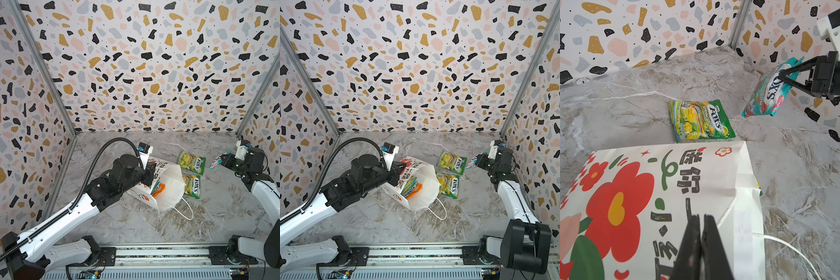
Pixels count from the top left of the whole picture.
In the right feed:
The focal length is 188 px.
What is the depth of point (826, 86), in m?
0.32
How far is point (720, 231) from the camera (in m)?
0.14
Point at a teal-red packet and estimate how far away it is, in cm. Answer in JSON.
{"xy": [764, 98], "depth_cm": 42.3}
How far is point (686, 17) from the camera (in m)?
0.64
